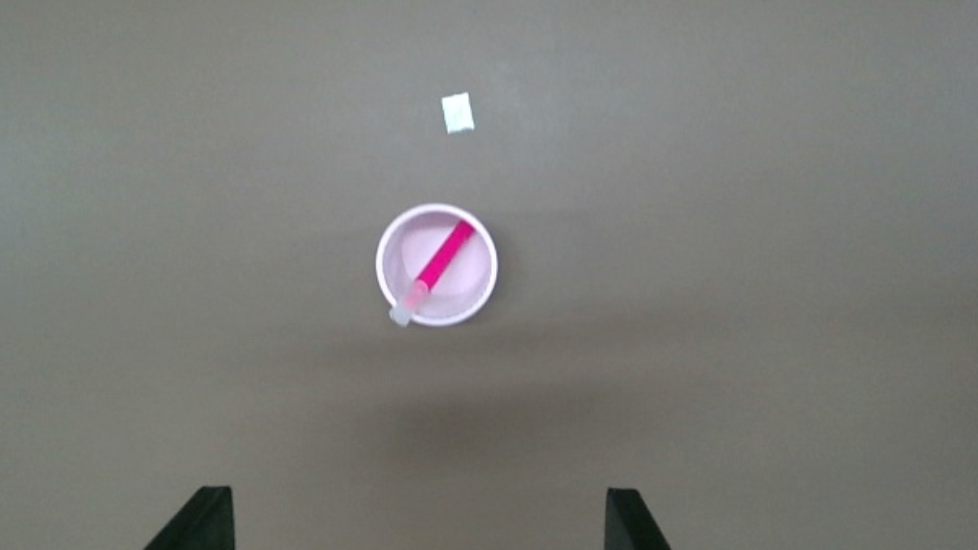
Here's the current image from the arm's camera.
Operator: Is the gripper pointing at the pink marker tightly enough, meaning within 2 cm? Yes or no?
Robot: No
Operator: Tell me the along-axis distance from the gripper's tips to the pink marker. [cm] Reply in plain English.
Robot: 33.7 cm or so.
